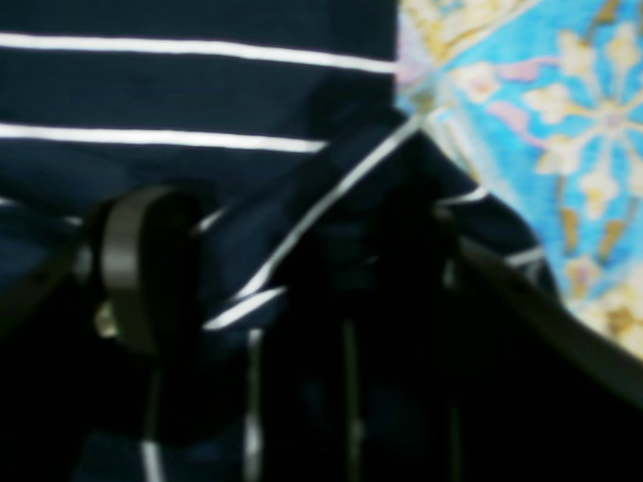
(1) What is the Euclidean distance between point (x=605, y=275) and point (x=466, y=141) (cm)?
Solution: 6.4 cm
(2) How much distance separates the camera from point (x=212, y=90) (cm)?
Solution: 12.2 cm
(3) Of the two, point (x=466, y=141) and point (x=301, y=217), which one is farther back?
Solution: Point (x=466, y=141)
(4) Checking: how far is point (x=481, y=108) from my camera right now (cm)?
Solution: 14.1 cm
